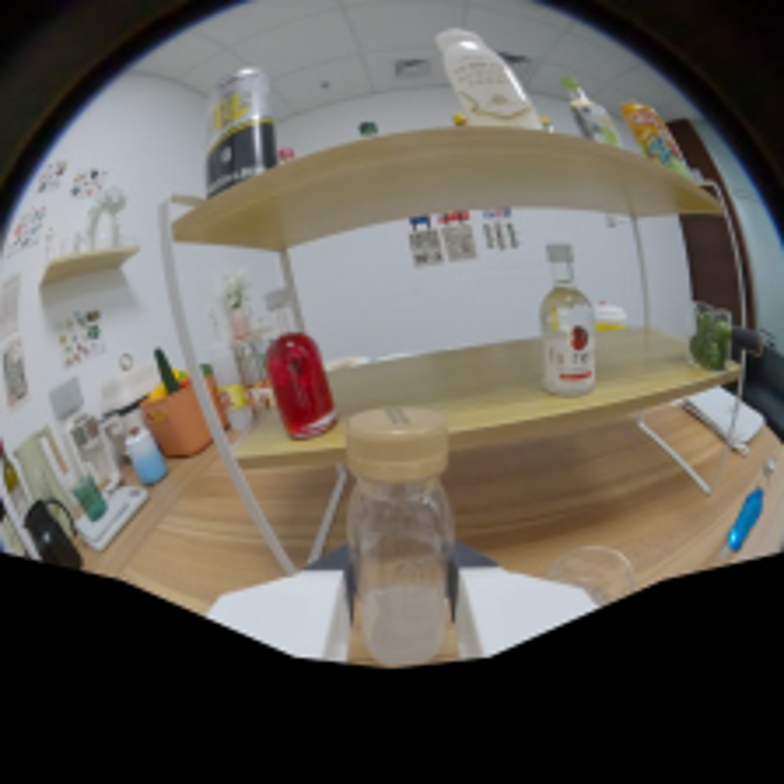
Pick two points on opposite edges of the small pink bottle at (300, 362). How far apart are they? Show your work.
Actual size ≈ 3.7 cm
Edge pixels: (267, 372), (321, 356)
Size in pixels = sqrt((321 - 267)^2 + (372 - 356)^2) = 56 px
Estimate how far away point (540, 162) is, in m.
0.14
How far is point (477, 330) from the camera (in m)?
1.96
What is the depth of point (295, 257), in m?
1.85
